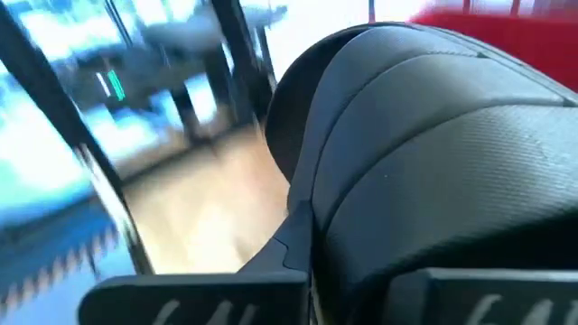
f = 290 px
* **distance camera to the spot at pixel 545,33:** 52.6 cm.
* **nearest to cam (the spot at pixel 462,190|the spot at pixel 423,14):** The spot at pixel 462,190.
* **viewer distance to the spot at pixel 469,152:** 6.9 cm.
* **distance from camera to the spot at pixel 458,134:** 7.2 cm.
